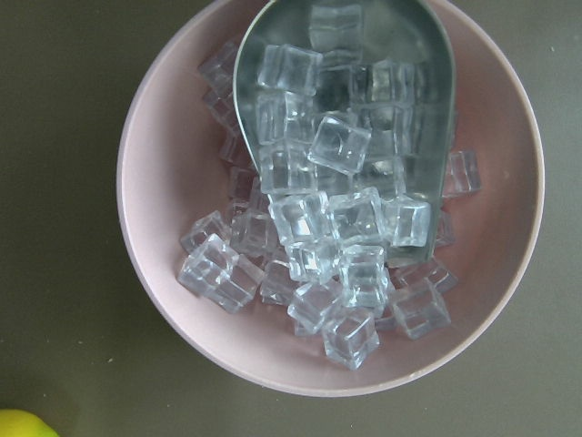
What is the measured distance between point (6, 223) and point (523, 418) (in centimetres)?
39.3

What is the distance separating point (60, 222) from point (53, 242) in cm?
1.5

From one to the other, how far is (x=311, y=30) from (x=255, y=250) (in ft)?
0.386

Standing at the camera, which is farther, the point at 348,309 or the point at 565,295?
the point at 565,295

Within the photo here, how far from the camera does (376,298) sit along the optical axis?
0.207 metres

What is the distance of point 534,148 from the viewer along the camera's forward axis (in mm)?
198

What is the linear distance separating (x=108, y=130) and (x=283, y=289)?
0.167 m

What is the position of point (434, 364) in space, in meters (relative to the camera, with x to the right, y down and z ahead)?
(0.068, 0.070, 0.201)

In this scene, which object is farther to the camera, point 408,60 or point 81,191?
point 81,191

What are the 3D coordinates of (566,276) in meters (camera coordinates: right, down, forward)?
(0.196, 0.042, 0.299)

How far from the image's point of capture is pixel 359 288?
21.0cm

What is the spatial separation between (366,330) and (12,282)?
24.7 cm

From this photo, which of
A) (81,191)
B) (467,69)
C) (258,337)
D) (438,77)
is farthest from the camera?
(81,191)

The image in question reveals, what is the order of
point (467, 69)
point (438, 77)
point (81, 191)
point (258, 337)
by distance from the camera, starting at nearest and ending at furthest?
point (438, 77), point (467, 69), point (258, 337), point (81, 191)

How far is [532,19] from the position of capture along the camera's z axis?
0.946 ft

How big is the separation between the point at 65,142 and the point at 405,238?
9.30 inches

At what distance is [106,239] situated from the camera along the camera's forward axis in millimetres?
294

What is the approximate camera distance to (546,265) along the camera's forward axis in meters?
0.298

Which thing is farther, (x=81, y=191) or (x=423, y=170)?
(x=81, y=191)

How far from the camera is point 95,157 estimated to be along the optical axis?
0.290m

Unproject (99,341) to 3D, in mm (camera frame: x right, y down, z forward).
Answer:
(-136, 88, 297)

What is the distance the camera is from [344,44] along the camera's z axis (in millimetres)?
203

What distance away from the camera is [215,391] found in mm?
300
